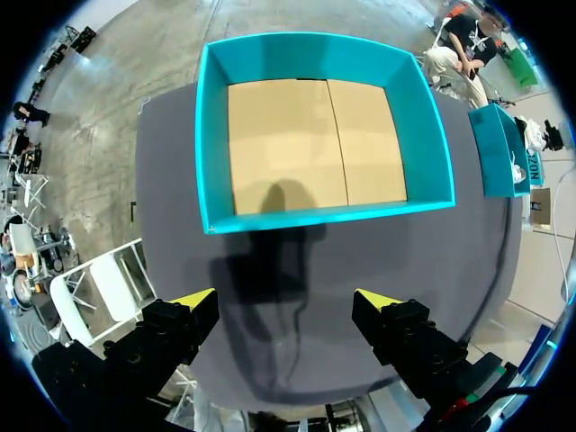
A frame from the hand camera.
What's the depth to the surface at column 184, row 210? 339 mm
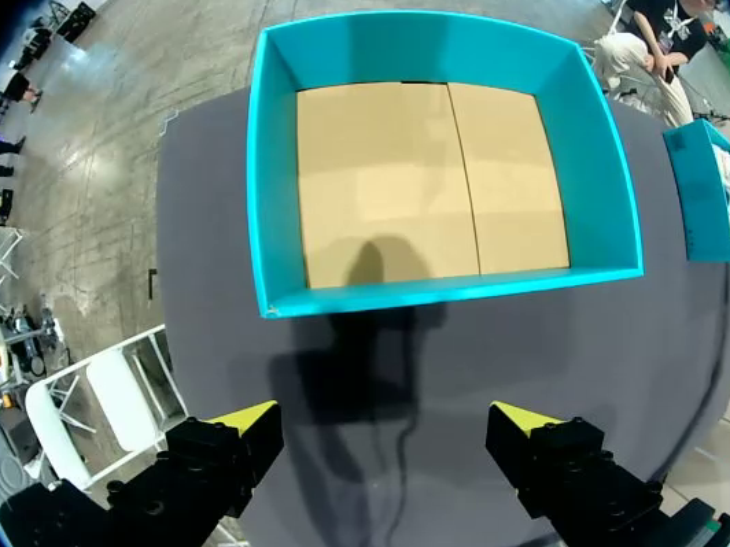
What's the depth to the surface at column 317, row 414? 350 mm
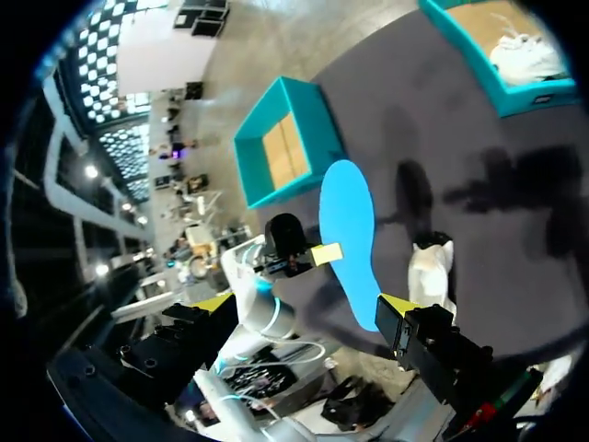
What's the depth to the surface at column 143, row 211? 4611 mm
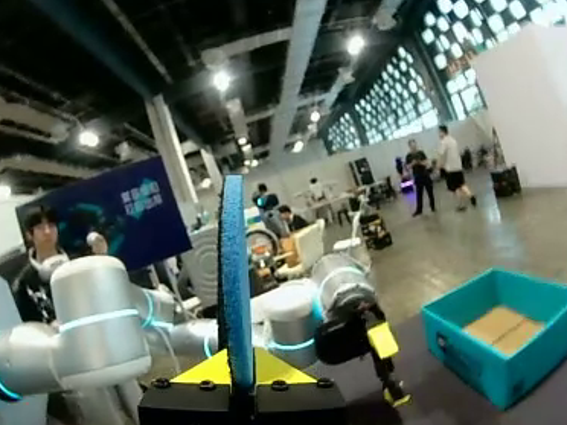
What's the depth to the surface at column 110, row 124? 5789 mm
